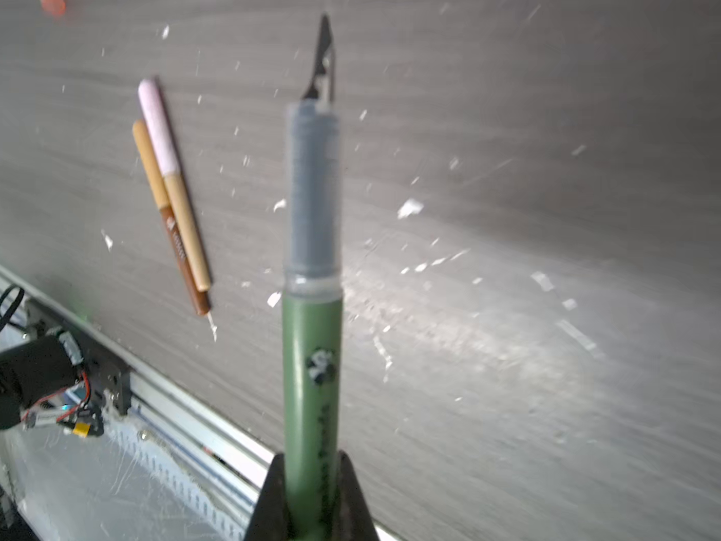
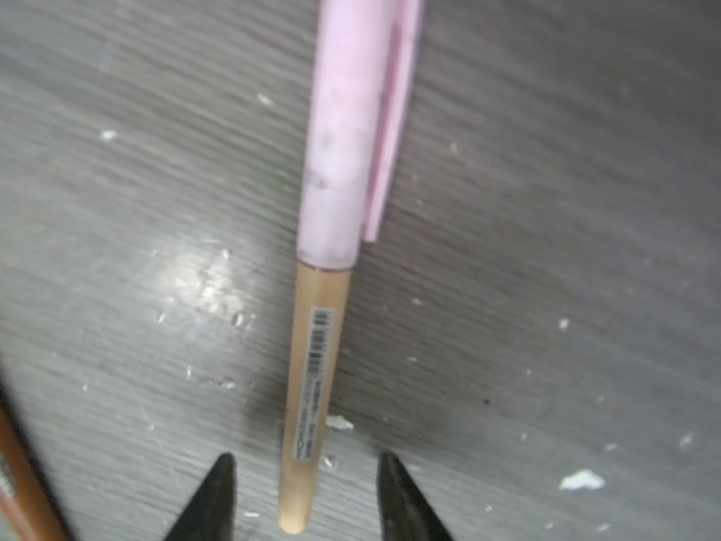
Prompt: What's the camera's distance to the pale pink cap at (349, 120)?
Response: That's 6.5 cm.

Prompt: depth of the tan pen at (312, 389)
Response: I'd say 8.4 cm.

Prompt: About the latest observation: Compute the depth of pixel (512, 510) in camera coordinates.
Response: 11.1 cm, roughly.

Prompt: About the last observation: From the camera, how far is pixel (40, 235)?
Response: Maybe 7.6 cm.

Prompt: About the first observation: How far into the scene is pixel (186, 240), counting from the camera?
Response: It's roughly 23.4 cm from the lens.

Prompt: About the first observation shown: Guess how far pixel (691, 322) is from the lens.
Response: That's 14.5 cm.

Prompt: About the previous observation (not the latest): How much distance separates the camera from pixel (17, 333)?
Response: Estimated at 42.6 cm.

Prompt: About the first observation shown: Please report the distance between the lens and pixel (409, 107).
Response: Maybe 16.5 cm.

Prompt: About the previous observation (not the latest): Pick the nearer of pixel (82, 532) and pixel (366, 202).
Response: That would be pixel (366, 202).

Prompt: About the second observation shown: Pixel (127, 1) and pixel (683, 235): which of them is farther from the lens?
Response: Pixel (683, 235).

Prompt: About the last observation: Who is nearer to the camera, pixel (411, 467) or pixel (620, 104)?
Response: Pixel (620, 104) is closer.

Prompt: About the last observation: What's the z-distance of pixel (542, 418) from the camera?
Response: Approximately 10.0 cm.

